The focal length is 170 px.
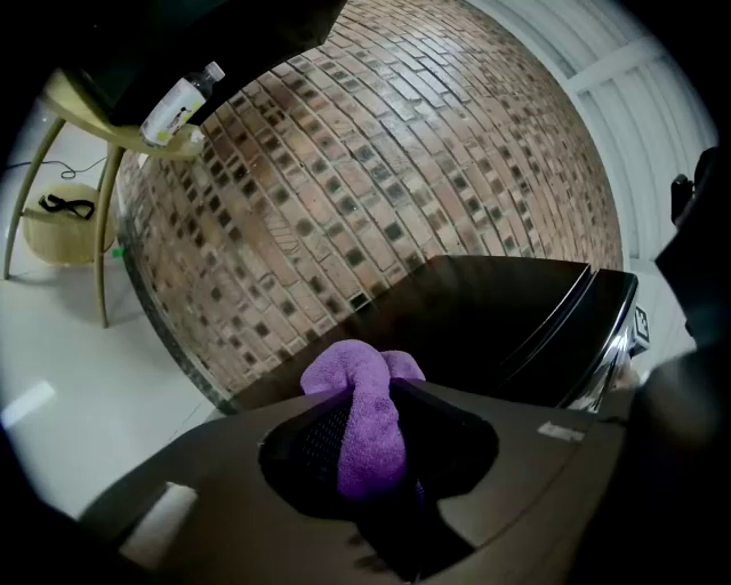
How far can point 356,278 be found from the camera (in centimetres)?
45.7

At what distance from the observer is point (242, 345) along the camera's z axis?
1.603 ft

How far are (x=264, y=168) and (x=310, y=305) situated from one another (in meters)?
0.41

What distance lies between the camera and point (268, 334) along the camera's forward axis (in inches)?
19.02

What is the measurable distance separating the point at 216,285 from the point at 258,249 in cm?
20.0

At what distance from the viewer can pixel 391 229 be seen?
17.04 inches

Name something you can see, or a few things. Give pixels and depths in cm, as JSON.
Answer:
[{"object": "purple cloth", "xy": [369, 413], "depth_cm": 8.4}]

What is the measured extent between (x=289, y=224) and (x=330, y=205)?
12.1 cm

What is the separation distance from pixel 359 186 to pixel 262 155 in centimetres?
30.3

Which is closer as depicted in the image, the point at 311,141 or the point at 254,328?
the point at 311,141

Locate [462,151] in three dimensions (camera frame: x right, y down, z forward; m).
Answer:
(0.268, -0.419, 0.385)

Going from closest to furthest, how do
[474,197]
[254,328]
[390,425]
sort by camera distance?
[390,425] < [474,197] < [254,328]

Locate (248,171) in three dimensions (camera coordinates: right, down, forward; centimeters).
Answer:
(-35.0, -34.9, 37.1)

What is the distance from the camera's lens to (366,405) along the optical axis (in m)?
0.09

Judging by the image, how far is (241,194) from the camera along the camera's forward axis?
0.39 metres

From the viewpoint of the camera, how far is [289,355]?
0.50 metres

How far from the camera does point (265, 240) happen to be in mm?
421

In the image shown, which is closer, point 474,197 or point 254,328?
point 474,197
